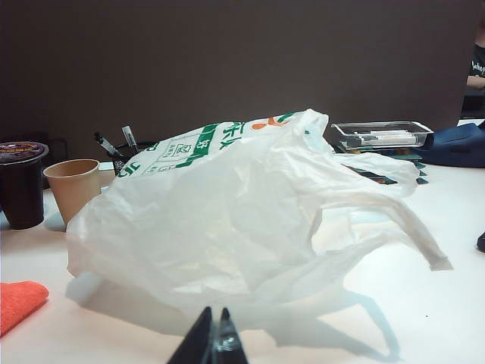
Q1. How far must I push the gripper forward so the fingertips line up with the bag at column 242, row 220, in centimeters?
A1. Around 19.2 cm forward.

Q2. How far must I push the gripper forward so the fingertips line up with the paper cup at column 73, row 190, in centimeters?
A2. Around 34.3 cm forward.

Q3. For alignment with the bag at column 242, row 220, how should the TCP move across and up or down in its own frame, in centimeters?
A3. Move the gripper 0.2 cm right and 10.2 cm down.

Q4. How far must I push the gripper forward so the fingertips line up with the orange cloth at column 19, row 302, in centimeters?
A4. Around 17.5 cm forward.

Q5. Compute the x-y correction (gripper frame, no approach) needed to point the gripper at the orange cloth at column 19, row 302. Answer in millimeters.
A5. Move 221 mm left and 191 mm down.

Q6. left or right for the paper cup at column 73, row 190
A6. Left, judging by the image.

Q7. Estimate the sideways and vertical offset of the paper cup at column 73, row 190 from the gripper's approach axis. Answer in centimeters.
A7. Shift 23.6 cm left and 16.0 cm down.

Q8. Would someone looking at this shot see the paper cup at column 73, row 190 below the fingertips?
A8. No.

